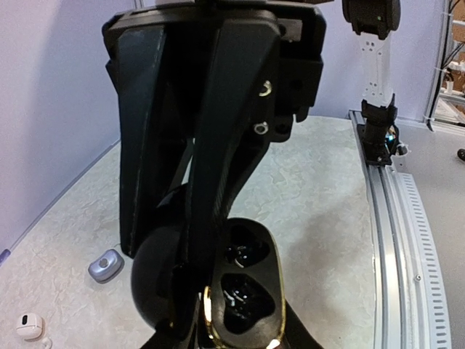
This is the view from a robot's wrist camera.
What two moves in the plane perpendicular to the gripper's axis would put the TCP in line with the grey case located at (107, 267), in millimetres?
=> Go 199 mm left and 197 mm down.
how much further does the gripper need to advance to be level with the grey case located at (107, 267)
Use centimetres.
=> 18.5 cm along the approach axis.
